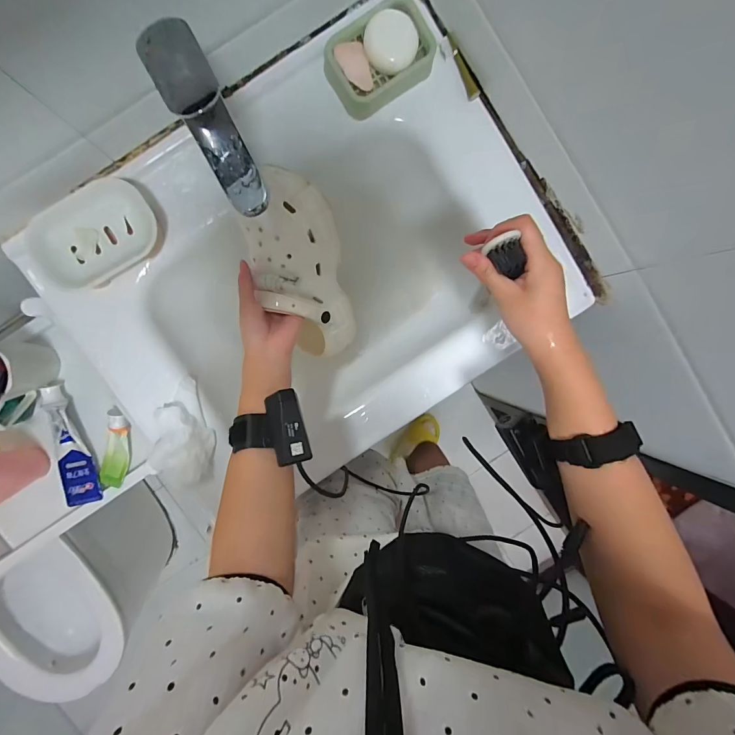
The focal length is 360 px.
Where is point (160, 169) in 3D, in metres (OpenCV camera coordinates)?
(-0.260, -0.248, 0.435)

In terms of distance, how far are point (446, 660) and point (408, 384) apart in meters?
0.314

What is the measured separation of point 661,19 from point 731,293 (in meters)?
0.279

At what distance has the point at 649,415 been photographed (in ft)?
1.820

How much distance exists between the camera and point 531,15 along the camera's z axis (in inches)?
14.66

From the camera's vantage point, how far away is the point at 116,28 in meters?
0.319

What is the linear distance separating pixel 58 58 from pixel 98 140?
85mm

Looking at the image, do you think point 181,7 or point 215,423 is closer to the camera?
point 181,7

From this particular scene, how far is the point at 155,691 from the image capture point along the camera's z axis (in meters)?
0.202

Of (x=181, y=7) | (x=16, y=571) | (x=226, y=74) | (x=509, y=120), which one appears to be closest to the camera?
(x=181, y=7)

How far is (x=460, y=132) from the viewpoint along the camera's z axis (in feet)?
1.573

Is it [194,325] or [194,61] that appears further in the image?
[194,325]

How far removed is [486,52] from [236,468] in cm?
54.2

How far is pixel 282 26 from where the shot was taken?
1.338 ft

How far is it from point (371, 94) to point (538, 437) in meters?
0.432

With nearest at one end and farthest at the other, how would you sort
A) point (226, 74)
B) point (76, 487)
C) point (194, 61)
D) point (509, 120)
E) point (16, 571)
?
point (194, 61) → point (226, 74) → point (509, 120) → point (76, 487) → point (16, 571)

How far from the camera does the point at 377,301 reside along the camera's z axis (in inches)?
23.77

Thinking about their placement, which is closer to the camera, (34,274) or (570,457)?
(570,457)

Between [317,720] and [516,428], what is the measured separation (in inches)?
10.45

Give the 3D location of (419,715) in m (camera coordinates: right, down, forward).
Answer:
(0.028, 0.194, 0.208)

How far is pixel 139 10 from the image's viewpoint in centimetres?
32.3

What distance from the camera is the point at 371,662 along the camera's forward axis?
0.730 feet

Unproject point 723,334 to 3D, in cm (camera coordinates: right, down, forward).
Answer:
(40.7, -3.8, 44.2)
